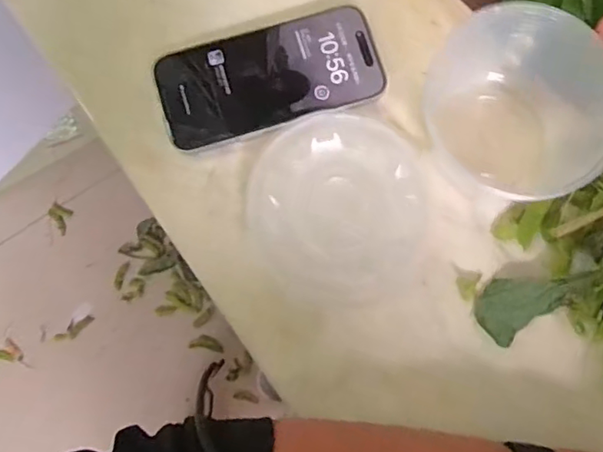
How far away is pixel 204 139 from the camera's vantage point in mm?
376

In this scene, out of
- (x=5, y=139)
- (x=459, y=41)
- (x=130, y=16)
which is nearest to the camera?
(x=459, y=41)

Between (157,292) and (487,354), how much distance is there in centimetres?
92.2

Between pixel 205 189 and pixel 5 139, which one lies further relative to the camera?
pixel 5 139

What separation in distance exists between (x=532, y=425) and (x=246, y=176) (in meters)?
0.243

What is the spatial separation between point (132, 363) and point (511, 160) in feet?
3.180

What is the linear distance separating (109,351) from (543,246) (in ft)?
3.247

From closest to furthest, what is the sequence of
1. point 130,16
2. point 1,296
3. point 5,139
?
point 130,16 → point 1,296 → point 5,139

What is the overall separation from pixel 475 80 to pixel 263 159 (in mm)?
146

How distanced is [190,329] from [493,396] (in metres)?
0.903

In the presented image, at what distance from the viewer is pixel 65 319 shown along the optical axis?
1.171 metres

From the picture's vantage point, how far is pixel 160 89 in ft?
1.252

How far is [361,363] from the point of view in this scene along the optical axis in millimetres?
357

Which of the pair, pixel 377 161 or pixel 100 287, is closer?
pixel 377 161

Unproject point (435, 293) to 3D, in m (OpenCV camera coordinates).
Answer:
(0.086, 0.043, 0.365)

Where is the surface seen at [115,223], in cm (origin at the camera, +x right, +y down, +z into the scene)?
(-37.3, -0.5, 119.2)

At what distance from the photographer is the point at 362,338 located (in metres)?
0.355

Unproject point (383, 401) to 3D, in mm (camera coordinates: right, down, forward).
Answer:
(52, 111, 365)

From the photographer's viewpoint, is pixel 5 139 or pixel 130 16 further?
pixel 5 139

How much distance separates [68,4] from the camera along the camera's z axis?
1.369 ft

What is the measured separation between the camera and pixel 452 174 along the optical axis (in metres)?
0.374

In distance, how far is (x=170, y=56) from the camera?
0.389 metres

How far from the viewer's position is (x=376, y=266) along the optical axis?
14.21 inches
